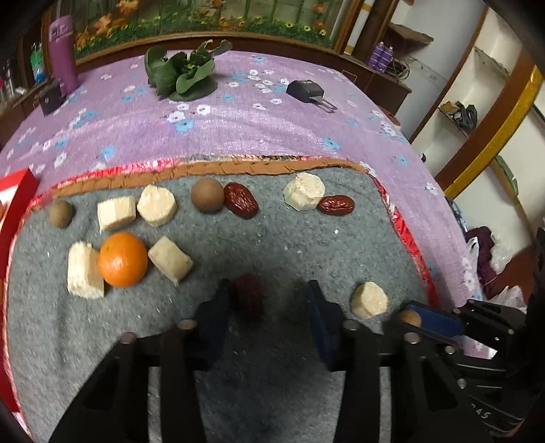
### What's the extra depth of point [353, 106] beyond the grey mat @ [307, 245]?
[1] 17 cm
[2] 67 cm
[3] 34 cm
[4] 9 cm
[1] 17 cm

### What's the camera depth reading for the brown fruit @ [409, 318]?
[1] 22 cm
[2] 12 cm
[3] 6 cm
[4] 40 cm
[2] 12 cm

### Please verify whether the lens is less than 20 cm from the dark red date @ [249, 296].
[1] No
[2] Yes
[2] Yes

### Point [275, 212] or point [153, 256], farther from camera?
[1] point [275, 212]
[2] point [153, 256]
[1] point [275, 212]

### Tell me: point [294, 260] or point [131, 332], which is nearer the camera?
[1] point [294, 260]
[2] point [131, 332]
[2] point [131, 332]

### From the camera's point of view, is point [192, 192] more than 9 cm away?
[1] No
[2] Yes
[2] Yes

